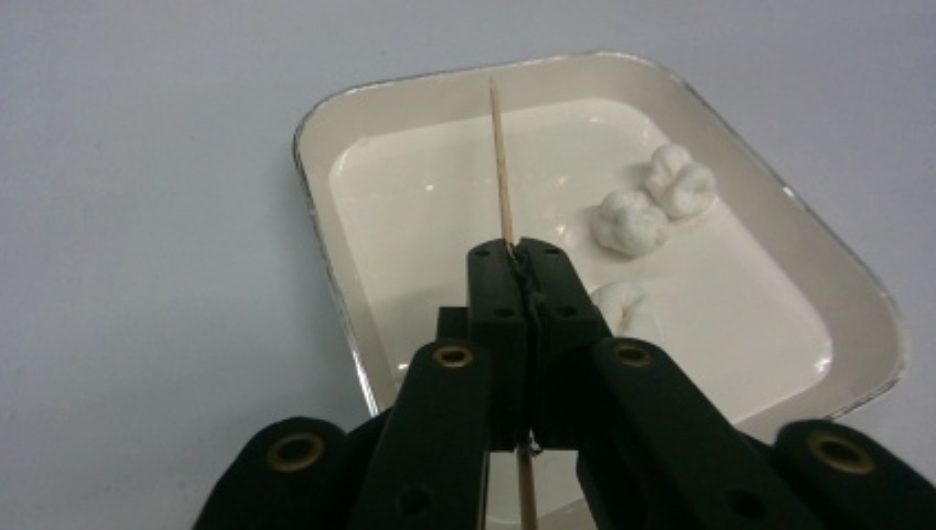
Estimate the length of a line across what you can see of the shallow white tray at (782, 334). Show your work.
Actual span ≈ 16.7 cm
Opposite edges: (314, 217), (858, 260)
Apparent span = sqrt((858 - 314)^2 + (260 - 217)^2) = 546 px
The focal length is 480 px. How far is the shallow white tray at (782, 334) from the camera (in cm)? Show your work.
Distance from the camera = focal length * actual span / apparent span = 480 * 16.7 / 546 = 14.7 cm
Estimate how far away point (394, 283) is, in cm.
14.4
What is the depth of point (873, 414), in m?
0.139
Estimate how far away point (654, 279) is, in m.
0.155
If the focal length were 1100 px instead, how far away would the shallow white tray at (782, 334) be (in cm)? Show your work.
Distance from the camera = focal length * actual span / apparent span = 1100 * 16.7 / 546 = 33.6 cm
